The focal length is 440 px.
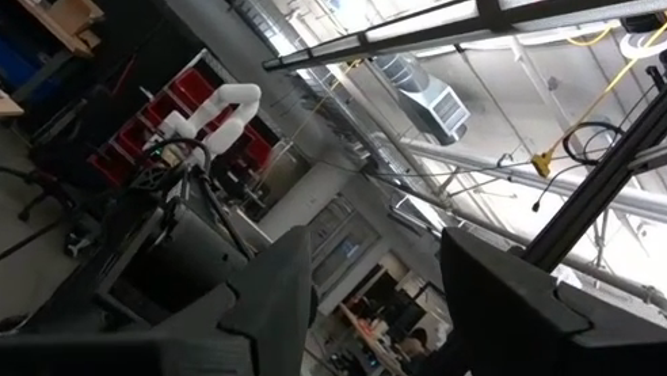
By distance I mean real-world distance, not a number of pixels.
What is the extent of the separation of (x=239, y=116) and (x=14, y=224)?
76.13 inches

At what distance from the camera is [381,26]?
2535 millimetres

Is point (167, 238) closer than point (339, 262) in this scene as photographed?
Yes

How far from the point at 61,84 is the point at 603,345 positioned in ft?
15.957

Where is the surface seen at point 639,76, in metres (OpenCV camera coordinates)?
(1.719, -0.625, 2.417)

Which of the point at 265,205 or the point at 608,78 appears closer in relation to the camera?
the point at 608,78

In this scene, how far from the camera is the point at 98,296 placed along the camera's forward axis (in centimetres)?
22.7

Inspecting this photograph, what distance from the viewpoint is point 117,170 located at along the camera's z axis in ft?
12.567

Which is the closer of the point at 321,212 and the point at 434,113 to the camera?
the point at 434,113

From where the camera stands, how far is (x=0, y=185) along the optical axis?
125.01 inches

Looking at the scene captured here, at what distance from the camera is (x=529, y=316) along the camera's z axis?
0.066 meters

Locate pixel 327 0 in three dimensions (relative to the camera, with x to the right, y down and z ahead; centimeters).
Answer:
(-5.1, -158.2, 366.3)

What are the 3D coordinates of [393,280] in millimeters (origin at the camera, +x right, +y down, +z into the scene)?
(700, 1067, 5124)

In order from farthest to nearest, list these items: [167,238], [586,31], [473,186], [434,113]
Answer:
[473,186] > [434,113] > [586,31] > [167,238]

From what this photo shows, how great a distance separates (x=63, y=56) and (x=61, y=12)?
0.409 m

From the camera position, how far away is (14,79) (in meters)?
3.732

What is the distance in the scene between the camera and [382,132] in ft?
16.670

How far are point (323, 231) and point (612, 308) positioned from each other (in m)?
5.042

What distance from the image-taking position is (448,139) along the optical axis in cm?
424.9

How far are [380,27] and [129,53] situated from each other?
9.307 feet

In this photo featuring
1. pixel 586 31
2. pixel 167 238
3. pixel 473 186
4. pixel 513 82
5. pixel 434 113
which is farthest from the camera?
pixel 473 186

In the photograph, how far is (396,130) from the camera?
5.046 meters

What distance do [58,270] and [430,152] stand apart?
142.76 inches
